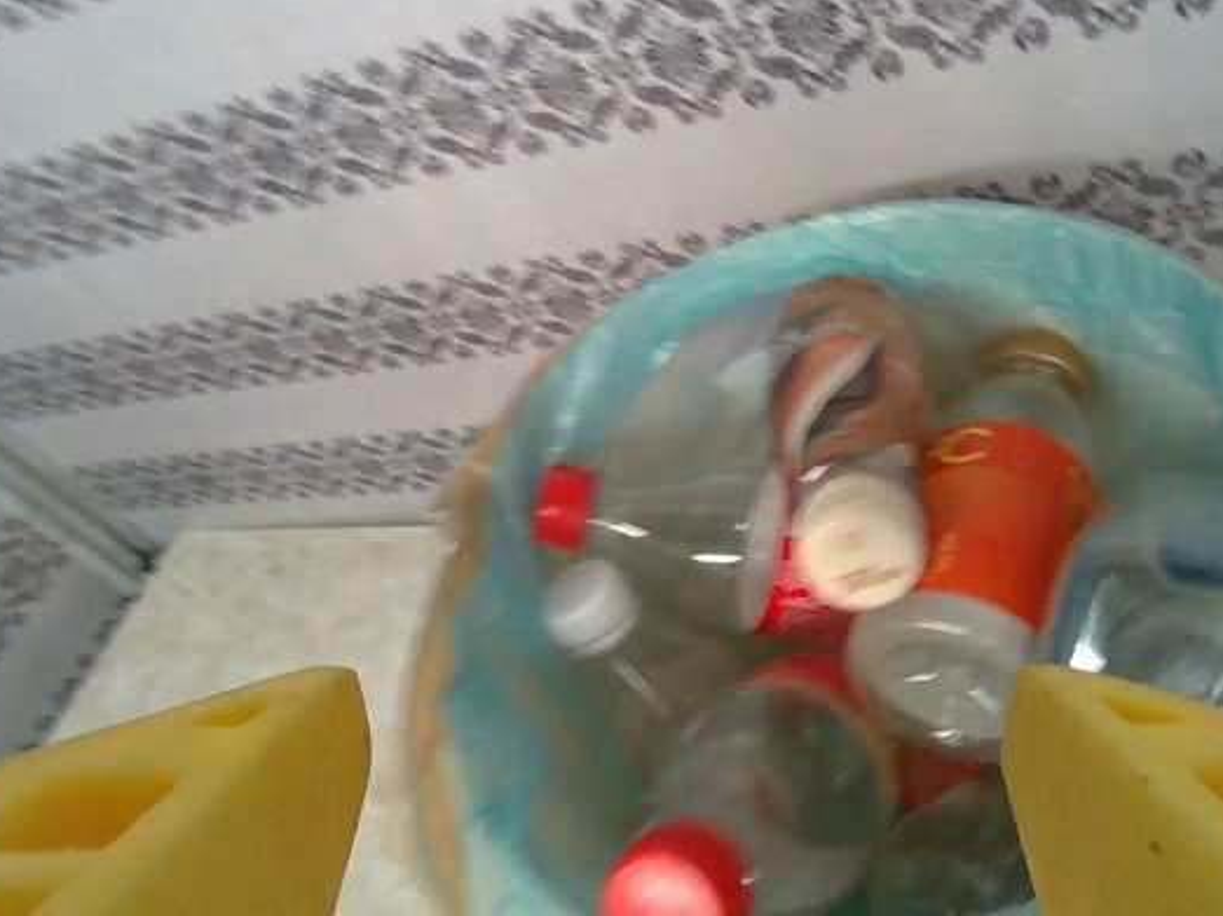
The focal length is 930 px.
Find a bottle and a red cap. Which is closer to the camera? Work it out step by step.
Bottle: at (938, 657), depth ≈ 24.1 cm
Red cap: at (682, 870), depth ≈ 19.2 cm
Comparison: 19.2 < 24.1
Closer to the camera: red cap
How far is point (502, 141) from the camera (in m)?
0.47
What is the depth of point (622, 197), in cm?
48.0
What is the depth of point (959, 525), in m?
0.25
